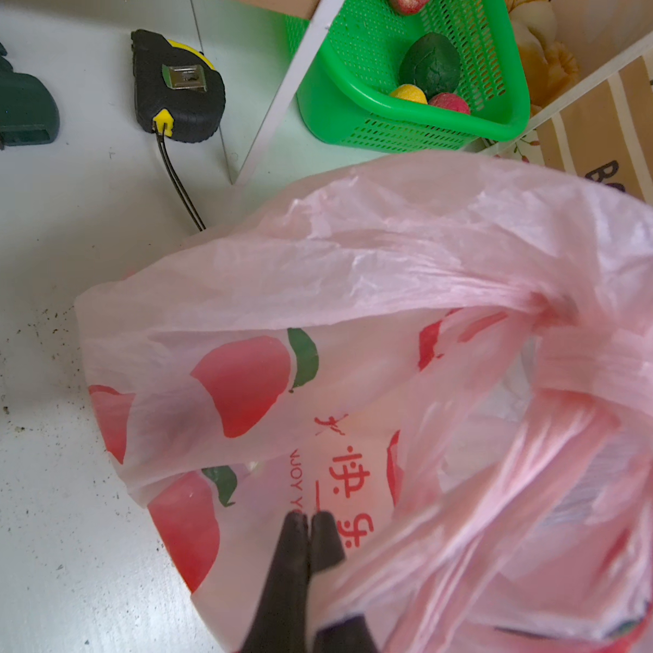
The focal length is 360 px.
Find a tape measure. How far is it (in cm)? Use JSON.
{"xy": [178, 85], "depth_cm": 28.0}
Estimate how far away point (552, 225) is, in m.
0.092
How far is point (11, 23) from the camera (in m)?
0.269
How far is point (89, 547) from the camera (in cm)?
22.6
